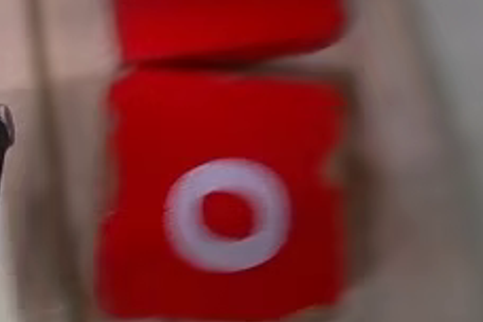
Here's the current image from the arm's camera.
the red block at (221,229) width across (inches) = 1.1
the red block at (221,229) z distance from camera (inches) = 4.1
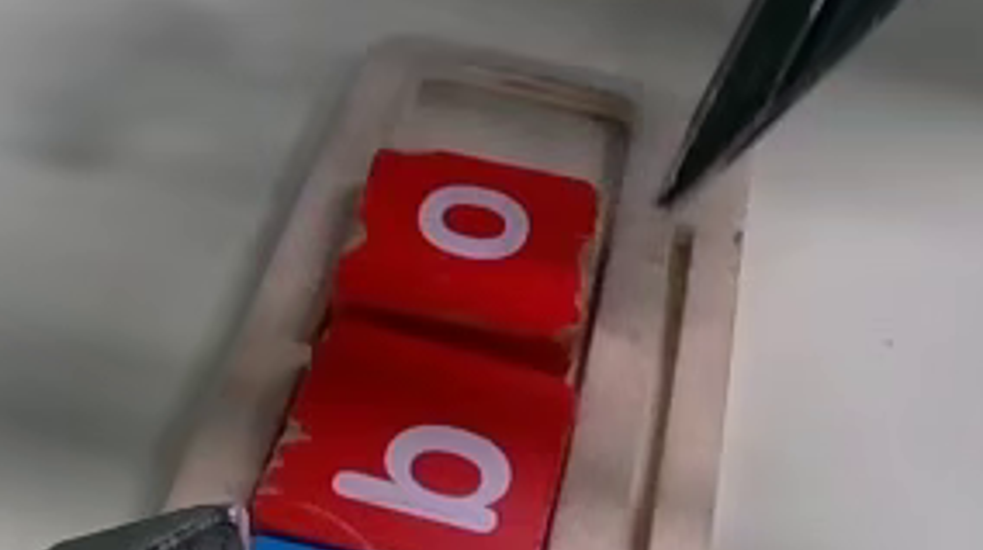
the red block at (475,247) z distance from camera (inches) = 6.6
